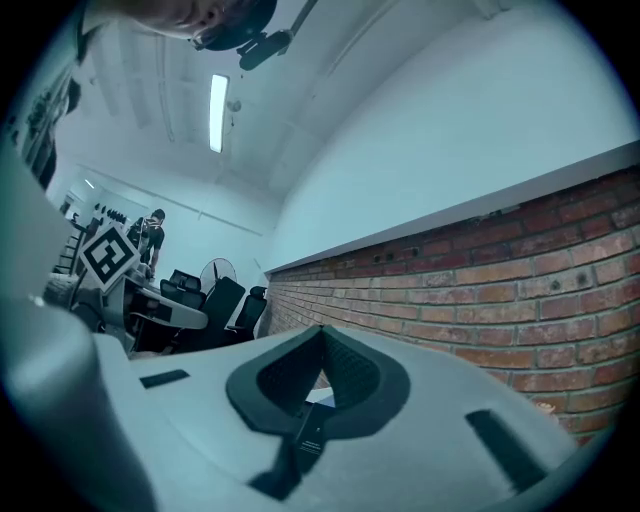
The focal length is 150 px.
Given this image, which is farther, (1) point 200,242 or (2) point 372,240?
(1) point 200,242

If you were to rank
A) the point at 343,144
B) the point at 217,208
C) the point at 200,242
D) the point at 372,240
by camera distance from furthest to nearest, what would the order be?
the point at 217,208 > the point at 200,242 > the point at 343,144 > the point at 372,240

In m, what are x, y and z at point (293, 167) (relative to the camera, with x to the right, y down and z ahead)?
(-0.473, -1.440, 2.337)

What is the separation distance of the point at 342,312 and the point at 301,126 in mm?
2148

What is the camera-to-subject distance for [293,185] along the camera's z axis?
276.7cm

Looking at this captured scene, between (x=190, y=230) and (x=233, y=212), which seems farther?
(x=233, y=212)

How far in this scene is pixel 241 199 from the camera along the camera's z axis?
2.73 metres

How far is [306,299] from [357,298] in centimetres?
56.9

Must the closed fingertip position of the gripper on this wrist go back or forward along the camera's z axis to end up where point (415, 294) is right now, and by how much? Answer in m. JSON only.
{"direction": "forward", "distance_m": 0.381}

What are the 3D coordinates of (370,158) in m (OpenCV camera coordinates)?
(0.284, -0.545, 0.770)

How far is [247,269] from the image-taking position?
2552 millimetres

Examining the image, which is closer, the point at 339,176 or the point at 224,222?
the point at 339,176

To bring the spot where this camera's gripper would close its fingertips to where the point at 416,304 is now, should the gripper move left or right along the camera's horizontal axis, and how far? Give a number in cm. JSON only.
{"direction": "right", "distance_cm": 34.6}

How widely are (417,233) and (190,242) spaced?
306.7 centimetres

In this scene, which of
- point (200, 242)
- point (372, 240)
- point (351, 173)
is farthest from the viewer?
point (200, 242)

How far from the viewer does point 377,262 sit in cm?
69.8

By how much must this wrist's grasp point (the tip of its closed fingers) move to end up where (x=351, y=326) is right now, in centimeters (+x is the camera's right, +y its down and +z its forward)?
(15.6, 31.5, 59.0)

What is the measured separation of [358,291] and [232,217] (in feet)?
9.07

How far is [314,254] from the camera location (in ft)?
3.32

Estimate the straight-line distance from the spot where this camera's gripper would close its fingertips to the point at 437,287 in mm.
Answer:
513

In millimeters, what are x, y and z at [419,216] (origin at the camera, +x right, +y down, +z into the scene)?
(312, -115, 425)

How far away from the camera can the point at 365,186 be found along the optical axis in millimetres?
734

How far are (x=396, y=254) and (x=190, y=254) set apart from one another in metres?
2.93

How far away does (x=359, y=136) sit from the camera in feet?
3.25

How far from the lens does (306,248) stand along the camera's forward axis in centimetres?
115.9

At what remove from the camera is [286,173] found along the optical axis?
2.50m

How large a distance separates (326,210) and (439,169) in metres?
0.76
